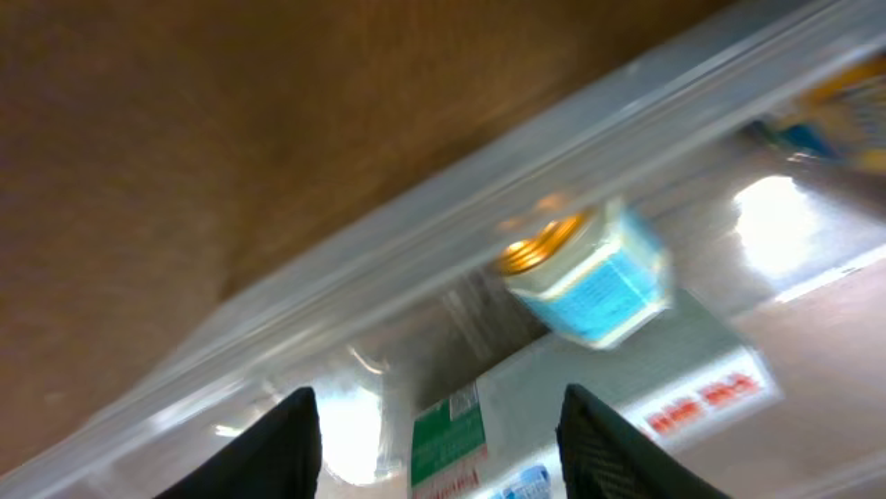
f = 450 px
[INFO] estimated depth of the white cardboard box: 0.126m
